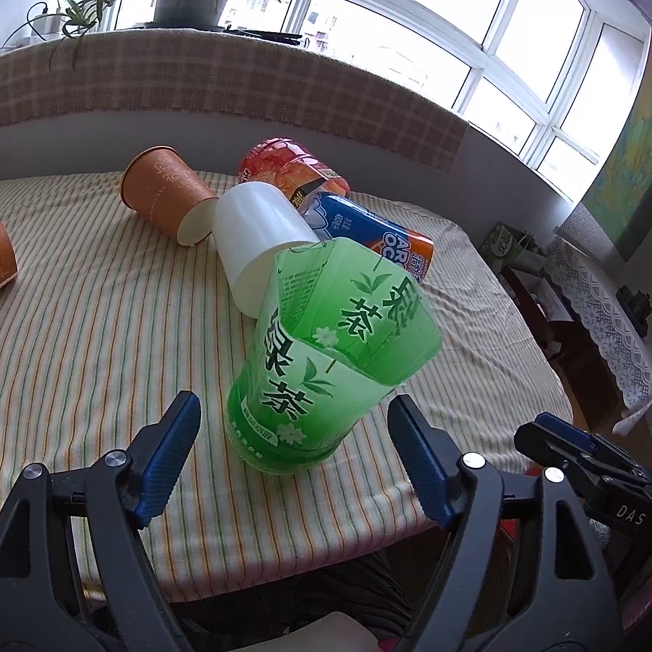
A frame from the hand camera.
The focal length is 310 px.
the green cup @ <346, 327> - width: 4.9 cm
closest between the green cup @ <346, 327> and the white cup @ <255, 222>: the green cup
